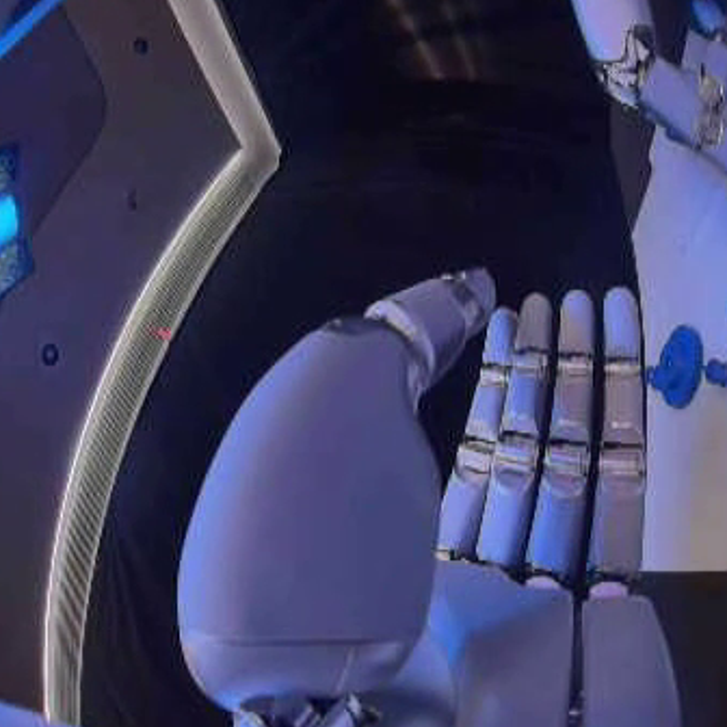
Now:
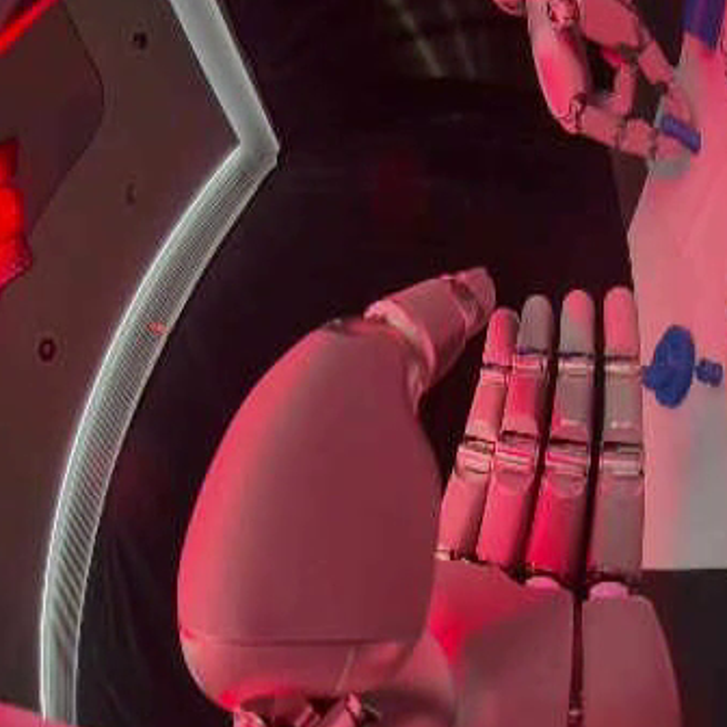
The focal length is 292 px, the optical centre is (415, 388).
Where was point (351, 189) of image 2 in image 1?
[352, 192]
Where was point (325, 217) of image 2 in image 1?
[326, 220]
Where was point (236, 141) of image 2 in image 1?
[238, 146]
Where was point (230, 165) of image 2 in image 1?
[231, 170]
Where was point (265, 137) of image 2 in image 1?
[266, 141]
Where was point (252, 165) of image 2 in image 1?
[253, 169]
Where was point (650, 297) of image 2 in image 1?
[656, 297]
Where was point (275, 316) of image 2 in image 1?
[277, 320]
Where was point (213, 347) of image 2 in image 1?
[215, 351]
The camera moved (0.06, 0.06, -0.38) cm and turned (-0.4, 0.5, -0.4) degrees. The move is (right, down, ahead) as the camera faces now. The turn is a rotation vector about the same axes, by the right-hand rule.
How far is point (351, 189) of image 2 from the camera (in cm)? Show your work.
Same point in image 1: (352, 192)
Lens distortion: too large to triangulate
Depth by eye ≈ 114.2 cm
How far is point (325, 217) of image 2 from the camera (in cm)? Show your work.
Same point in image 1: (326, 220)
Lens distortion: too large to triangulate
Depth by eye ≈ 113.6 cm
